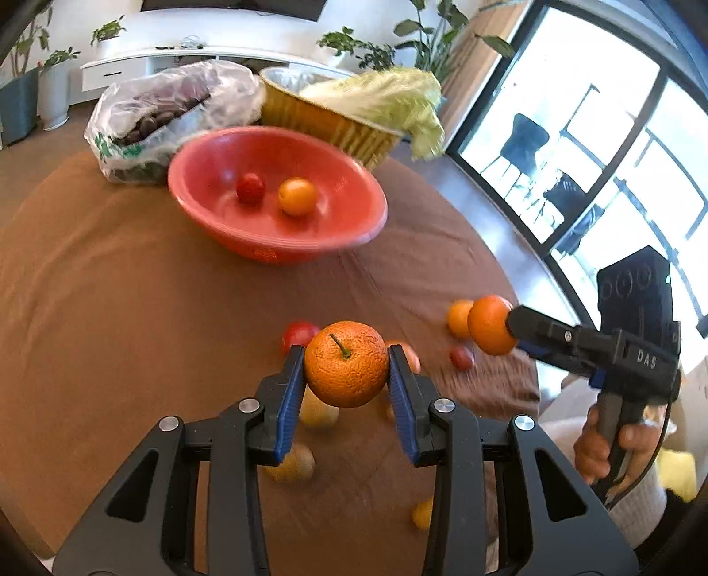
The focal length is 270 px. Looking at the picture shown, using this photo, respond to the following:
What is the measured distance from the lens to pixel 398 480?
14.9cm

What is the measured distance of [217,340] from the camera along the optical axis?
0.553ft

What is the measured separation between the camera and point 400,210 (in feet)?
1.201

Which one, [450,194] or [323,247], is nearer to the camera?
[323,247]

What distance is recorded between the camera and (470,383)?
221 mm

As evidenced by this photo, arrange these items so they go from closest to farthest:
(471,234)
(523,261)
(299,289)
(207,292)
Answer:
(207,292), (299,289), (471,234), (523,261)

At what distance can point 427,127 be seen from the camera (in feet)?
1.013

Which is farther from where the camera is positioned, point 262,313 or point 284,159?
point 284,159

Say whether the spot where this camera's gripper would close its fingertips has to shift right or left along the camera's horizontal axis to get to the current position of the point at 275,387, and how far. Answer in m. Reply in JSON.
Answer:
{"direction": "left", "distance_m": 0.025}

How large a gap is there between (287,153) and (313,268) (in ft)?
0.471

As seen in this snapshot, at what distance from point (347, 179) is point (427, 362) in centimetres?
20.0

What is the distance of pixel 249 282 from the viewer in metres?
0.207

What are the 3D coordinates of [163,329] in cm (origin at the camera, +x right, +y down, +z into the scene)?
(-12.5, 3.1, 15.6)

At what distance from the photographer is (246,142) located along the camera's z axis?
0.252 m

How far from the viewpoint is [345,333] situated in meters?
0.111

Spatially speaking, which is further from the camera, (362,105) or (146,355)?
(362,105)

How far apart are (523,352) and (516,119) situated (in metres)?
2.798

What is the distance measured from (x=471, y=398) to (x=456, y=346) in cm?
5.5

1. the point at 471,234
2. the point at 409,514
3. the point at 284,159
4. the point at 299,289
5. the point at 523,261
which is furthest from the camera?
the point at 523,261

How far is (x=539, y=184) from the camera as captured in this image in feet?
6.504

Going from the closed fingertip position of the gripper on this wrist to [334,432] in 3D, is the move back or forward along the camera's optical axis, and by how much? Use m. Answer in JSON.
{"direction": "forward", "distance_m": 0.029}

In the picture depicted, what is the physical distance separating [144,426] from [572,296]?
2.561 metres

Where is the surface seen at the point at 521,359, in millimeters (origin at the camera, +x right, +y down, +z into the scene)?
(209, 90, 268)

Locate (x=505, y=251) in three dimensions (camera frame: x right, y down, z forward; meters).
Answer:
(1.132, -0.229, 1.692)

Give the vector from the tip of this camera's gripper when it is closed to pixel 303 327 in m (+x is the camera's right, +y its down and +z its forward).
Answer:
(-0.027, -0.007, 0.042)

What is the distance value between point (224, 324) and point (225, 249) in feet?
0.240

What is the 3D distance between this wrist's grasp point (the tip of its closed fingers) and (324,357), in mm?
26
